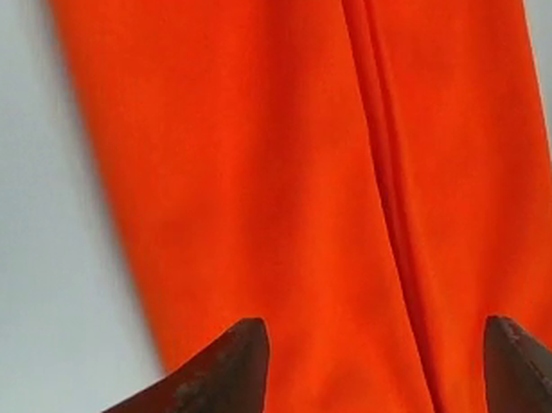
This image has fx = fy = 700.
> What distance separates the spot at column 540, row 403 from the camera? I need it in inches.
3.8
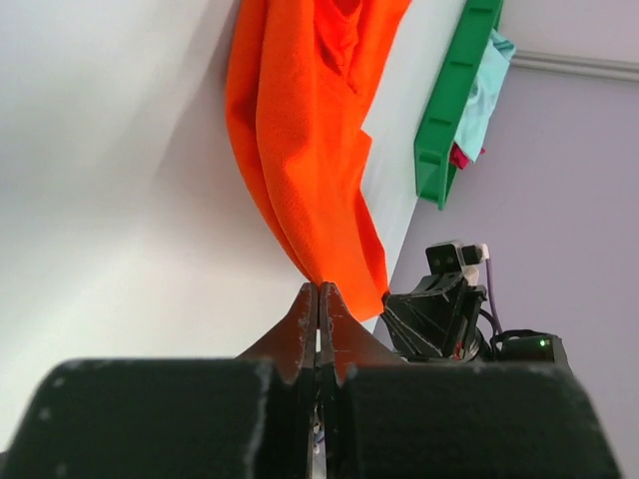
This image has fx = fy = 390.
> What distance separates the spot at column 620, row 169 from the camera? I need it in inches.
31.5
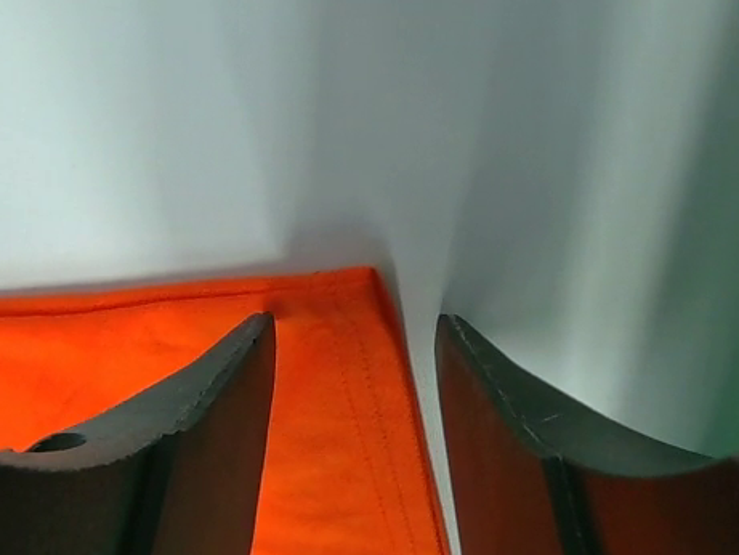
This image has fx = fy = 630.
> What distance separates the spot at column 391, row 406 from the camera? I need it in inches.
6.5
